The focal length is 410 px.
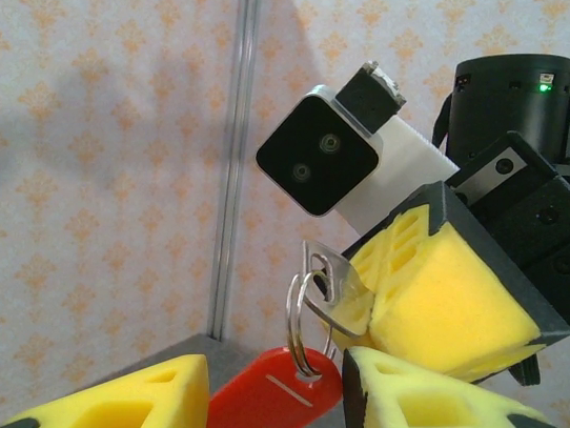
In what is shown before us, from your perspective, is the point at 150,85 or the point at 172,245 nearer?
the point at 150,85

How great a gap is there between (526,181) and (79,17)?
63.6 cm

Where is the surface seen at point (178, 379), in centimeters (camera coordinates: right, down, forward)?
(-2.0, 3.0, 7.5)

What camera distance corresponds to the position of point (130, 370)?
76.7 centimetres

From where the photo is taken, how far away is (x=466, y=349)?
0.093 metres

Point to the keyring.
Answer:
(301, 326)

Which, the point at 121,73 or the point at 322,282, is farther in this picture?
the point at 121,73

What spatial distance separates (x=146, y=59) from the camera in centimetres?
69.4

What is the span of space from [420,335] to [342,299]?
19 millimetres

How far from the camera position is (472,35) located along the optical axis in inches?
26.86

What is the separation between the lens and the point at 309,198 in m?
0.180

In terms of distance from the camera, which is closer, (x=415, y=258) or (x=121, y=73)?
(x=415, y=258)

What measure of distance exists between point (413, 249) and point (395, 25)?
73.2 cm

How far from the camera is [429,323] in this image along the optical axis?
95 millimetres

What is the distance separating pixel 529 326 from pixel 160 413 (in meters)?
0.084

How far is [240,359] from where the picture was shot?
2.815 ft

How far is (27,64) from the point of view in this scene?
0.536 m

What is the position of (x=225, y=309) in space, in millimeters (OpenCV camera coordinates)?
(-141, 226, 973)
